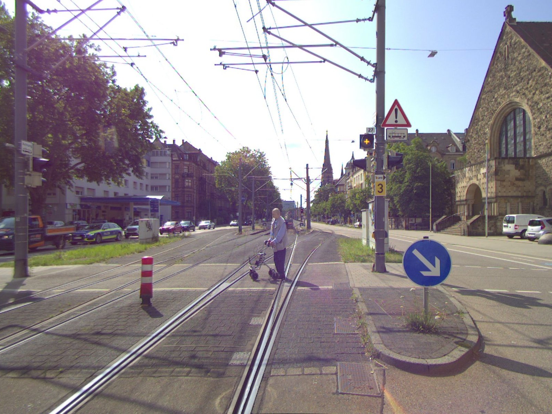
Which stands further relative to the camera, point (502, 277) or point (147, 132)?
point (147, 132)

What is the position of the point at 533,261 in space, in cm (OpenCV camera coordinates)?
(896, 183, 1141)

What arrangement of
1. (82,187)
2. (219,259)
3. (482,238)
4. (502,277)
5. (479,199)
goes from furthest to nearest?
(82,187) → (479,199) → (482,238) → (219,259) → (502,277)

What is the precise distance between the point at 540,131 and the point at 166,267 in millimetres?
33466

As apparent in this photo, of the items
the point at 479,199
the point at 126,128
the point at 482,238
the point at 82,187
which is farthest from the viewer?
the point at 82,187

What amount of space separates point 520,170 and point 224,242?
2789 centimetres

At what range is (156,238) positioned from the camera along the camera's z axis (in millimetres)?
21201

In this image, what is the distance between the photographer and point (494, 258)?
1181 centimetres

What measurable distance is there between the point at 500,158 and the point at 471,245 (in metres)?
16.9

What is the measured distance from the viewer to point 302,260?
1112cm

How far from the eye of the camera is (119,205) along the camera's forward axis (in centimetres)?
6955

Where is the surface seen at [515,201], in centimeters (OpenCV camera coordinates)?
(2203, -42, 3017)

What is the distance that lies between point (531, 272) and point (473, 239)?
1482 cm

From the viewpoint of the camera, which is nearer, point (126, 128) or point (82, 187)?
point (126, 128)

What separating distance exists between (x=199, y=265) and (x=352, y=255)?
5.04 meters

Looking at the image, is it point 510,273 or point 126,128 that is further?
point 126,128

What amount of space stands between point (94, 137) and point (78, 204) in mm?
19199

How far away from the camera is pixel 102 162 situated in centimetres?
3562

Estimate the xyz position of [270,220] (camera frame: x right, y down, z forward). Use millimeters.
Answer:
(-125, 332, 8583)

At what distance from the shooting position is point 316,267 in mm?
9331

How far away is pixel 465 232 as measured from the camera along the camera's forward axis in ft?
94.4

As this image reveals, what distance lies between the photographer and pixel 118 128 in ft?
110

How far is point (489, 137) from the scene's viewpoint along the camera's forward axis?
3671 cm
